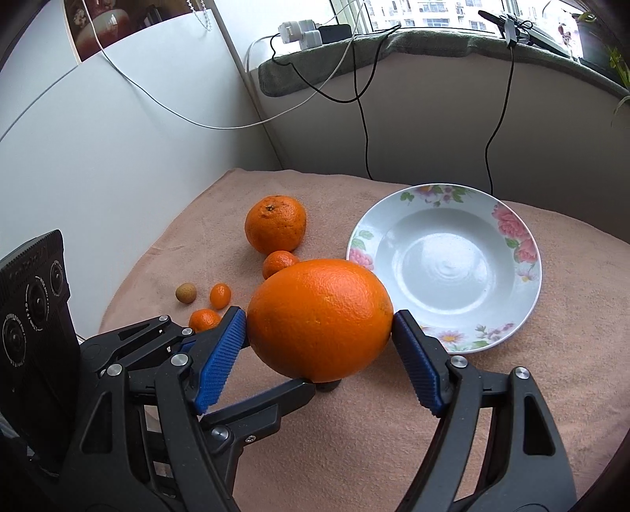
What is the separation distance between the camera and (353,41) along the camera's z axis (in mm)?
284

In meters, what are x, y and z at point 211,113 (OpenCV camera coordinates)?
(-0.217, -0.278, 0.409)

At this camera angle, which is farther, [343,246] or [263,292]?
[343,246]

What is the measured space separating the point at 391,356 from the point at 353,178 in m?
0.249

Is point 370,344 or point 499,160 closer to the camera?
point 370,344

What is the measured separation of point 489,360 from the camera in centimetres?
13.7

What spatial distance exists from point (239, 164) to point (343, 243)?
373 mm

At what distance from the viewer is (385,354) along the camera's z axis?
0.564ft

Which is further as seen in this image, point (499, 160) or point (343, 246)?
point (499, 160)

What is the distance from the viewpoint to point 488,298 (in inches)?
6.36

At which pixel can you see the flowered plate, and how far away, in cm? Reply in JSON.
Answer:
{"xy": [512, 299], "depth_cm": 14.2}

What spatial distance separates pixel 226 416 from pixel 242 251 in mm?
249

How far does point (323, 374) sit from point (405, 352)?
0.037 metres

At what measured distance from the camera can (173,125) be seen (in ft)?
1.153

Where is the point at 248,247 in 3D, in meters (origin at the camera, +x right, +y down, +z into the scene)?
(-0.088, -0.002, 0.306)

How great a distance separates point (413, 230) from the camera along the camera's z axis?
0.231 m

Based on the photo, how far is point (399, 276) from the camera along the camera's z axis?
0.681 ft

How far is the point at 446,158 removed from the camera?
1.158 ft
